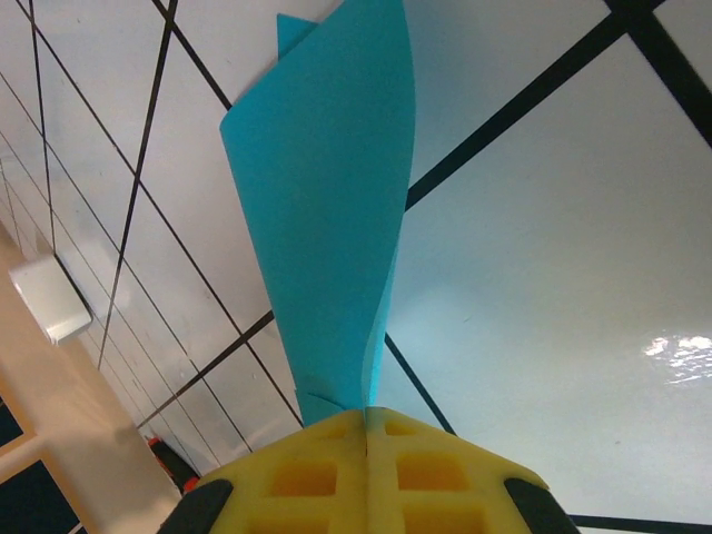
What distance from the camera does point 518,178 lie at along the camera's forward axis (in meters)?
0.091

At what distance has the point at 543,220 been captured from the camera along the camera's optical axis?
92 mm

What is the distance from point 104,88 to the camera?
206mm

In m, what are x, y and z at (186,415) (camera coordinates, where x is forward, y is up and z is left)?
(0.382, -0.126, 0.148)

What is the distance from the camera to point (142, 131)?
0.199 m

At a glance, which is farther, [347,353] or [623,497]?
[347,353]

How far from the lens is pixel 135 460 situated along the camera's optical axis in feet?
2.163

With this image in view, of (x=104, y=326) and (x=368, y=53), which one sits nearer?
(x=368, y=53)

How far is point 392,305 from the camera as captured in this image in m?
0.136

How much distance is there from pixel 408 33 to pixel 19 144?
39.9 cm

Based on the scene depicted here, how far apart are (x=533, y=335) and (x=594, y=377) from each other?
0.016 metres

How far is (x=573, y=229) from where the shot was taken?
0.290 feet

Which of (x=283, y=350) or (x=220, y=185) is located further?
(x=283, y=350)

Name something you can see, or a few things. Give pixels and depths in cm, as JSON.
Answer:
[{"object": "beige wall", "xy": [67, 445], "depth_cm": 62.8}]

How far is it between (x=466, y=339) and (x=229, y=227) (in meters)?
0.110

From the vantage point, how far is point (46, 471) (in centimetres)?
60.7

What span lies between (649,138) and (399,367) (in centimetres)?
9.8

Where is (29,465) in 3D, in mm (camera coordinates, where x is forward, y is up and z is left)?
(600, -267, 450)
